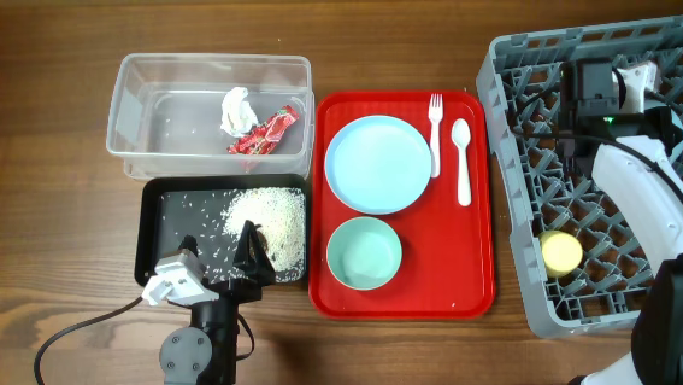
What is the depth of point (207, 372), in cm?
60.0
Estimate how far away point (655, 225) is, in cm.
49.6
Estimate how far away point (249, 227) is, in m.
0.728
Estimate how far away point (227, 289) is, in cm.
67.1
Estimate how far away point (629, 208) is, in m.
0.546
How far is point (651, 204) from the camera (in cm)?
50.9
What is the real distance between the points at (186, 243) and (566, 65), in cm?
54.9
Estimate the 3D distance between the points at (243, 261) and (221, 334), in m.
0.093
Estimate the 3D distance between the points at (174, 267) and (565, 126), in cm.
53.4
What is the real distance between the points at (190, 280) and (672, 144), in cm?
67.1
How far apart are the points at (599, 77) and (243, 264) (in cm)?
48.3
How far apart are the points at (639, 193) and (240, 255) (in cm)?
45.7
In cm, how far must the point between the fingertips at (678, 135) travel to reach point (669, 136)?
1.5
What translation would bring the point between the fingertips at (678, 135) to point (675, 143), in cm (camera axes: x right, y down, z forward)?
-1.3, 1.2, -1.5
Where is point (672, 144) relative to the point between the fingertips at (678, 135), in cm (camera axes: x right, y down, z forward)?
-1.9, 1.5, -1.9
